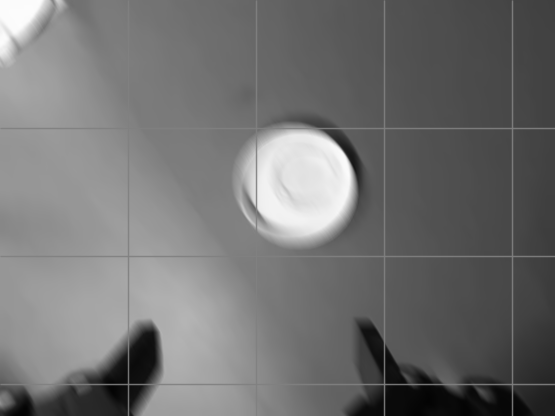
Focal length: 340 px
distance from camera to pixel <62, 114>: 54 centimetres
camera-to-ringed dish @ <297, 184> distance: 54 centimetres
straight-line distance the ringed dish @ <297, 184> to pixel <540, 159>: 37 centimetres
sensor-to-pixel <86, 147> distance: 55 centimetres
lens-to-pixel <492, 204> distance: 53 centimetres
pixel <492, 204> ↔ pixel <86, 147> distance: 66 centimetres
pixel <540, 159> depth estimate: 50 centimetres
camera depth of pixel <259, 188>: 55 centimetres
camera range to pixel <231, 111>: 52 centimetres
